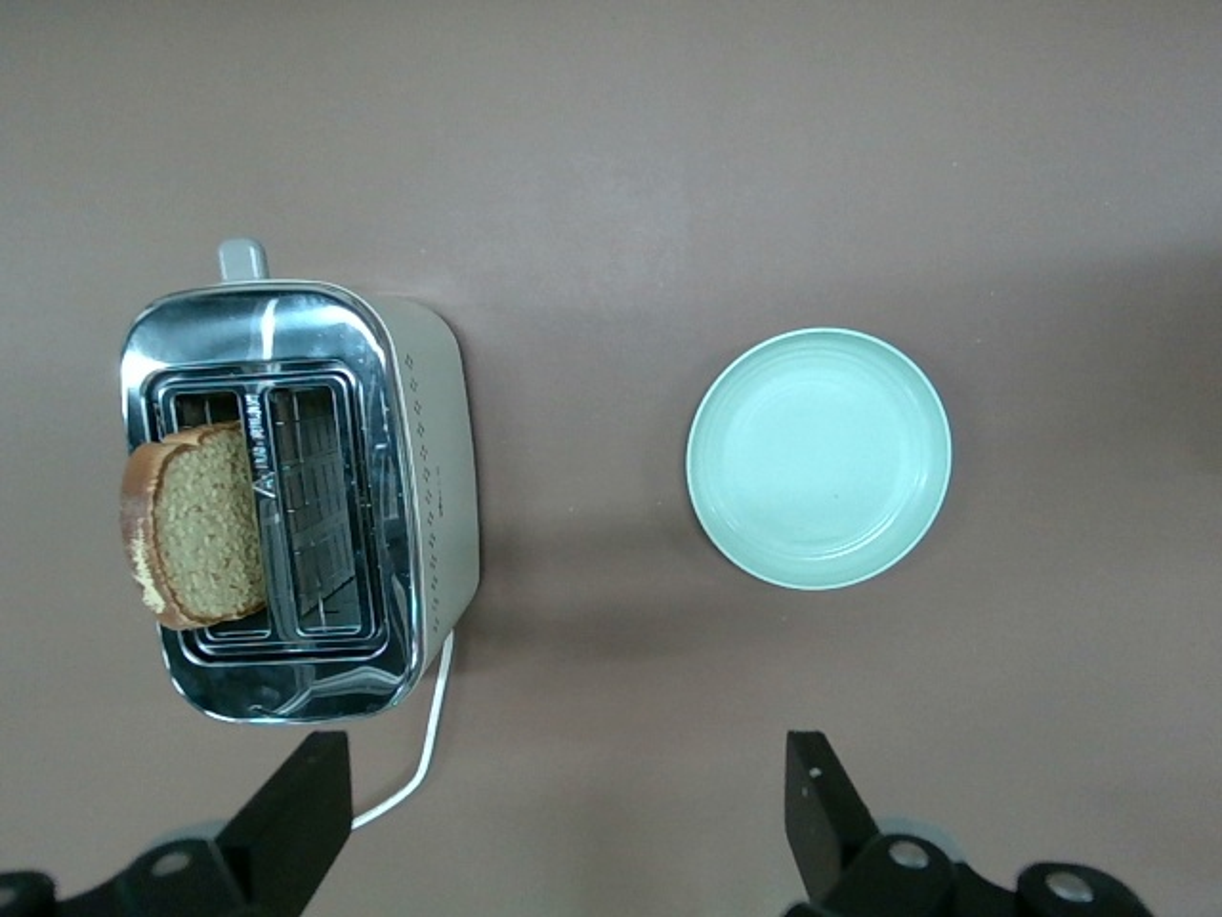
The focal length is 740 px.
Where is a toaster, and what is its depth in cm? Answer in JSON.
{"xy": [340, 383], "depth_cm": 39.3}
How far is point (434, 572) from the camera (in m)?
0.445
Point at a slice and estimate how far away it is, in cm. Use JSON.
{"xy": [188, 501], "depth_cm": 37.9}
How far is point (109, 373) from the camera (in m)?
0.578
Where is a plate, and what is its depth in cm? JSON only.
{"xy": [821, 430], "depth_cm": 57.0}
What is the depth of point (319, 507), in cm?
42.5
